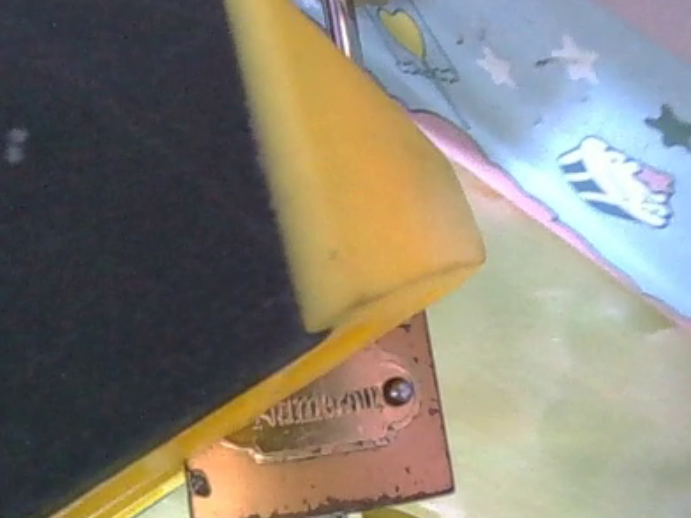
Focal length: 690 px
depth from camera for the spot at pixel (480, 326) 12.2 cm
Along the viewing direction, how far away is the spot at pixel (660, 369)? 11.9 cm
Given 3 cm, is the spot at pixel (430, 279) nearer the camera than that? No
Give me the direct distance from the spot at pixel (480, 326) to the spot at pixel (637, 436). 3.2 cm
